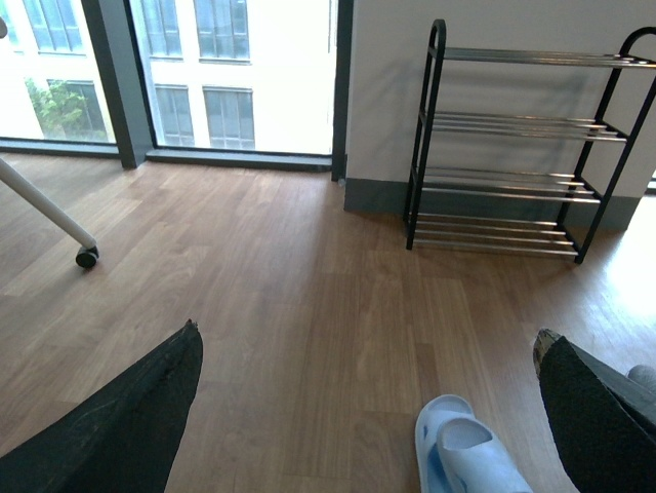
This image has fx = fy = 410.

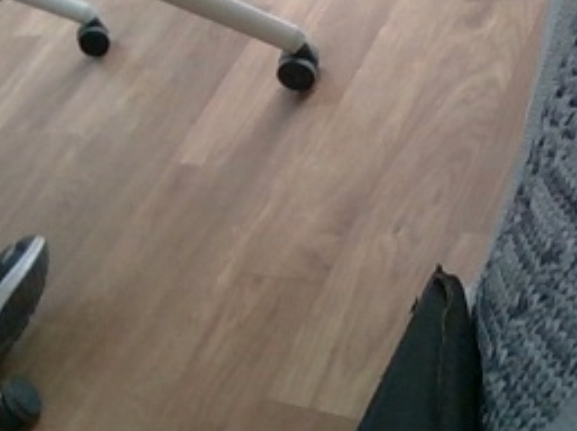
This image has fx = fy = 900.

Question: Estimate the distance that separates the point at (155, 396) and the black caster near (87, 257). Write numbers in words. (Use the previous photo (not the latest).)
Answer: Forty-four inches

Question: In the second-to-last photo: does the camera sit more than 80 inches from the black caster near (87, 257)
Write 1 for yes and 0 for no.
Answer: 0

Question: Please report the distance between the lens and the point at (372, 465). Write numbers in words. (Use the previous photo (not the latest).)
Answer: Twenty-three inches

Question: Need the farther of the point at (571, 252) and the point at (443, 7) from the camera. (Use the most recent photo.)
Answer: The point at (443, 7)

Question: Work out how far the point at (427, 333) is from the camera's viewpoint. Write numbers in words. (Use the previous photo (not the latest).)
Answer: Thirty-two inches

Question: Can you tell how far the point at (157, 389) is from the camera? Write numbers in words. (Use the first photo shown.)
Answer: Three inches

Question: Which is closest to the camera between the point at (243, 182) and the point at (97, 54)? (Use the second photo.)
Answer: The point at (243, 182)

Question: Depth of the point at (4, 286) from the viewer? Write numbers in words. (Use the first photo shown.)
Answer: Thirty-eight inches

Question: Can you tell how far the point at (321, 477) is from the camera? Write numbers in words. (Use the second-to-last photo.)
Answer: Twenty-three inches

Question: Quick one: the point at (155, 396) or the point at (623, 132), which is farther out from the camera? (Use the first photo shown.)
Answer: The point at (623, 132)

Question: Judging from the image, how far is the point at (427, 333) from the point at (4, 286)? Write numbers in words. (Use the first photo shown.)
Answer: Thirty-nine inches

